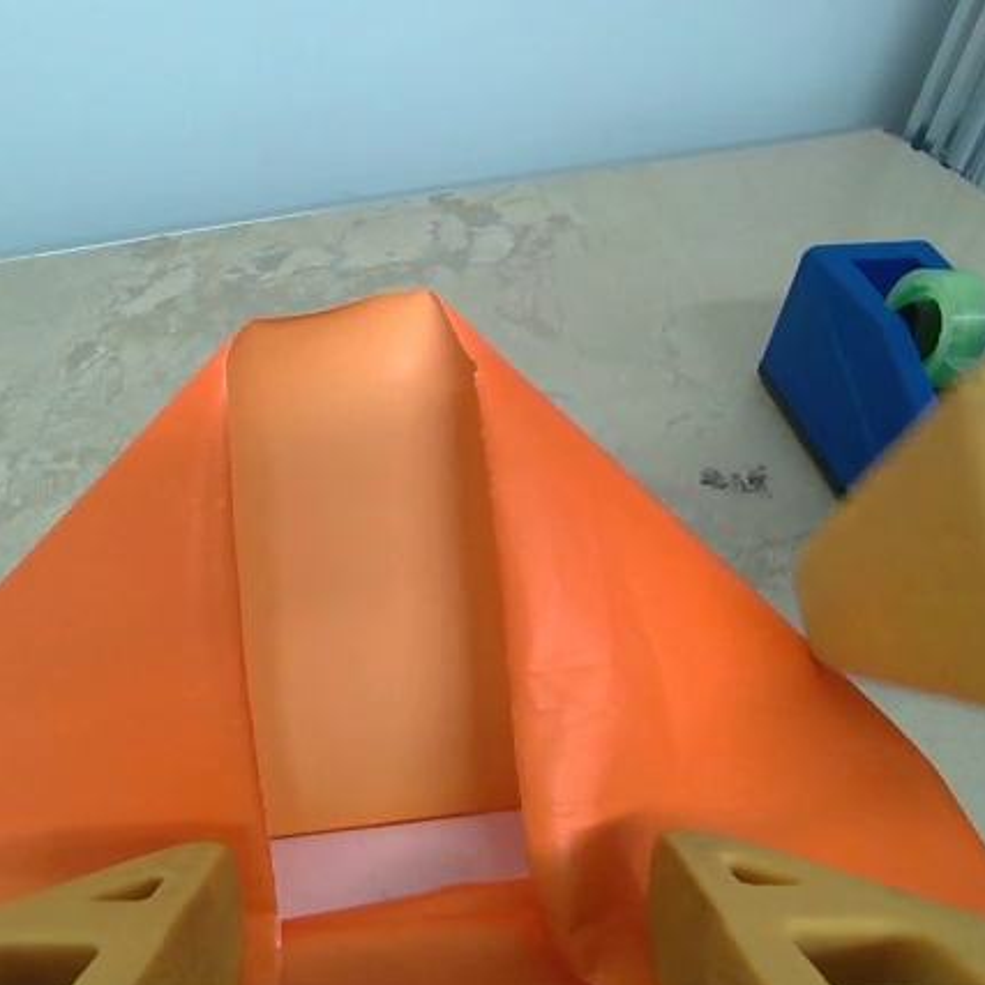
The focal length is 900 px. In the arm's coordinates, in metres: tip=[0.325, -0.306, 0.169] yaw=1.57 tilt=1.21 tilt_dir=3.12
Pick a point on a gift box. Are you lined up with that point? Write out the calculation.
Gift box: at (397, 866)
Spot straight below the gripper: (431, 920)
Error right in the image ≈ -0.004 m
Error up in the image ≈ 0.005 m
Image right, in the arm's axes = (cos(yaw), sin(yaw)) = (cos(1.57), sin(1.57)) = (0.001, 1.000)
Image up, in the arm's axes = (-sin(yaw), cos(yaw)) = (-1.000, 0.001)
Move = error right · image right + error up · image up = -0.004 · (0.001, 1.000) + 0.005 · (-1.000, 0.001) = (-0.005, -0.004) m
Goal = tip + move = (0.325, -0.306) + (-0.005, -0.004) = (0.320, -0.310) m
Distance to move = √((-0.005)² + (-0.004)²) = 0.006 m
Lined up (within 0.02 m)? 0.006 < 0.02, so yes
